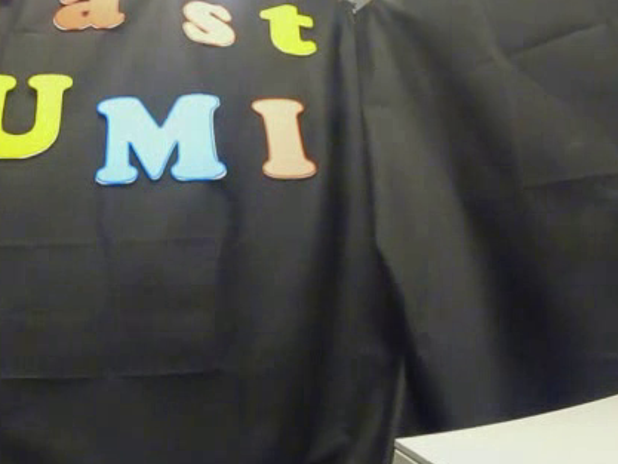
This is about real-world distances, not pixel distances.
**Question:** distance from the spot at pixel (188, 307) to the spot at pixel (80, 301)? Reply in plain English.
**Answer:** Approximately 0.28 m.

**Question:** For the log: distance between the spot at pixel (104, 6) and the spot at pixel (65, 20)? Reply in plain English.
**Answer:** Just about 0.14 m.

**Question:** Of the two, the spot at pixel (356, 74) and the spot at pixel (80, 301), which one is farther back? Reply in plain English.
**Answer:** The spot at pixel (356, 74), by depth.

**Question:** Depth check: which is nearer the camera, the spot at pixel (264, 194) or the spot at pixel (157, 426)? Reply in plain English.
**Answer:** It's the spot at pixel (157, 426).

